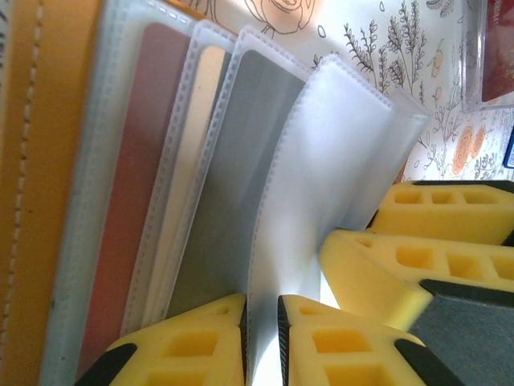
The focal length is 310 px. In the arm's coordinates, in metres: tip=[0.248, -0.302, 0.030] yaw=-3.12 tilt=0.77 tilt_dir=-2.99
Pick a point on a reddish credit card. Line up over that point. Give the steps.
Reddish credit card: pixel (499, 60)
Going straight down, the gripper lands at: (256, 301)
Gap right in the picture ≈ 0.195 m
Gap up in the picture ≈ 0.072 m
Picture right, in the arm's axes = (cos(yaw), sin(yaw)) = (cos(-3.12), sin(-3.12)) = (-1.000, -0.022)
Picture up, in the arm's axes = (-sin(yaw), cos(yaw)) = (0.022, -1.000)
Move = gap right × picture right + gap up × picture up = 0.195 × (-1.000, -0.022) + 0.072 × (0.022, -1.000) = (-0.193, -0.076) m
Target = tip + move = (0.248, -0.302) + (-0.193, -0.076) = (0.055, -0.378) m
Length of the move = √((-0.193)² + (-0.076)²) = 0.207 m
Lined up already (within 0.02 m)? 0.207 ≥ 0.02, so no
